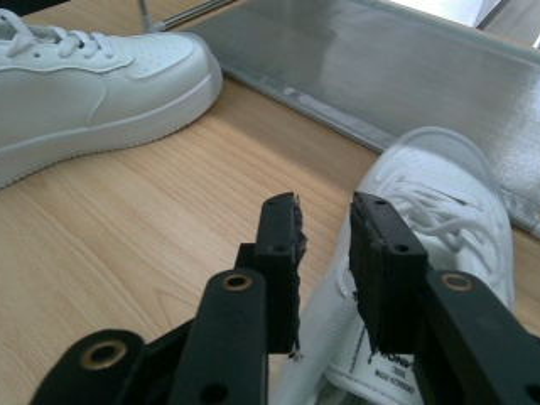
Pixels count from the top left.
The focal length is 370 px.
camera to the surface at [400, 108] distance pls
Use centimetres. 34.8
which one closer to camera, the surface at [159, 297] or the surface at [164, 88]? surface at [159, 297]
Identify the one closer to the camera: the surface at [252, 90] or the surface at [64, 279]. surface at [64, 279]
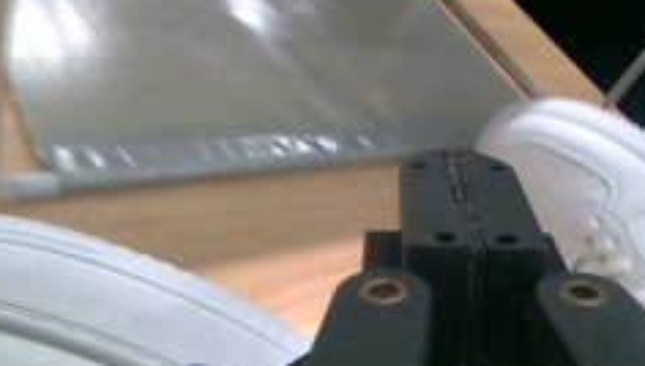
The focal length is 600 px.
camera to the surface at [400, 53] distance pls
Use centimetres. 51.6
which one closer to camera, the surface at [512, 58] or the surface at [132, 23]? surface at [132, 23]
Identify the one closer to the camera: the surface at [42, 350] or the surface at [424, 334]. surface at [424, 334]
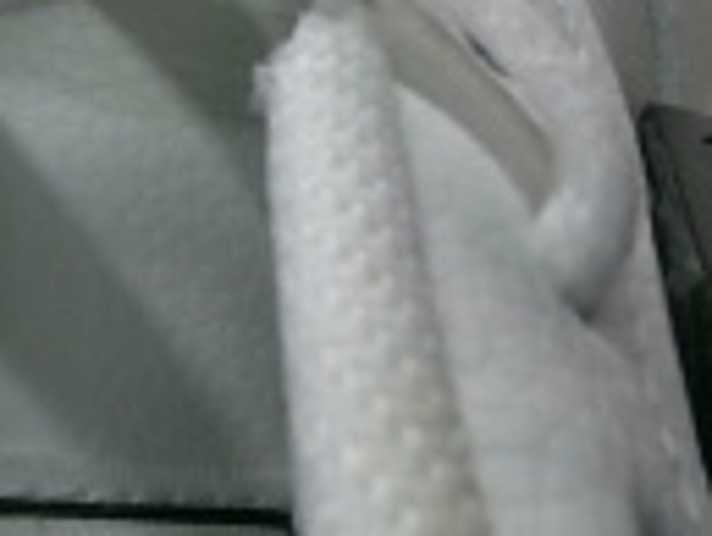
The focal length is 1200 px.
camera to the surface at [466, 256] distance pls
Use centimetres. 7.1
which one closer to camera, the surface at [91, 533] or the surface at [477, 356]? surface at [477, 356]
